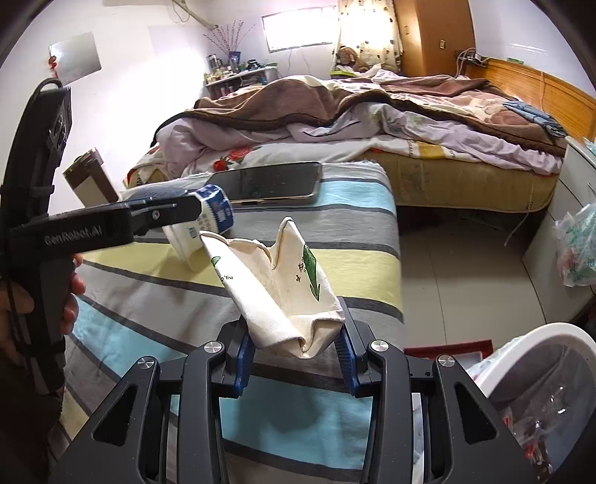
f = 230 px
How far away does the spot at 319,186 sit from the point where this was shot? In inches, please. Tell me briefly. Close to 9.6 inches.
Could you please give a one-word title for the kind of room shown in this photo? Bedroom
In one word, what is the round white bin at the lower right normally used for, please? Trash
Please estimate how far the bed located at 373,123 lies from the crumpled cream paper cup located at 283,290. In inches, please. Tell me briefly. I'd say 25.3 inches.
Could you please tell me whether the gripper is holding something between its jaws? Yes, the gripper is holding a crumpled cream-coloured item between its jaws.
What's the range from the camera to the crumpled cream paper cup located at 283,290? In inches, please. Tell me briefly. Approximately 4.3 inches.
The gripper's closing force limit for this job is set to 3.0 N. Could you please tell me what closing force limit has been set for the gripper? 3.0 N
